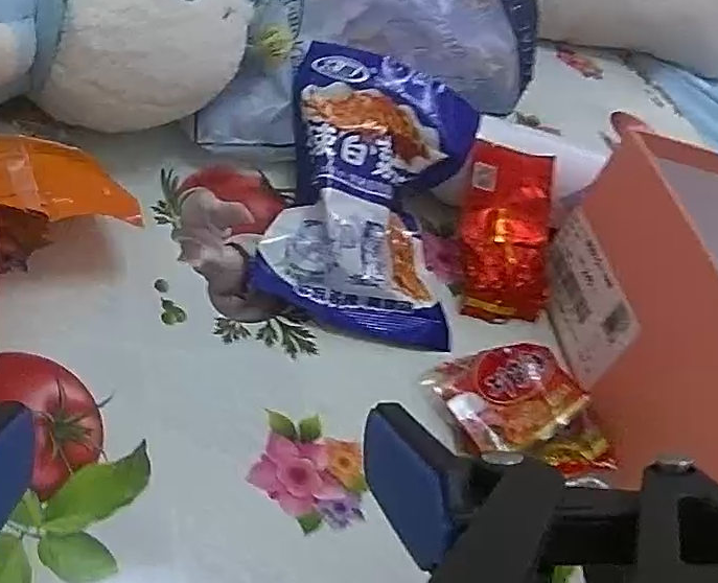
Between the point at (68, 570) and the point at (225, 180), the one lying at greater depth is the point at (225, 180).
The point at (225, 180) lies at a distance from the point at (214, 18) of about 9cm.
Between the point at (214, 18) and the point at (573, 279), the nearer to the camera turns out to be the point at (214, 18).
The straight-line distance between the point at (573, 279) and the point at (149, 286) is 24cm.
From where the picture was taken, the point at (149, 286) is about 35cm away.
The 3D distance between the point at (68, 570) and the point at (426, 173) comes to 28cm.
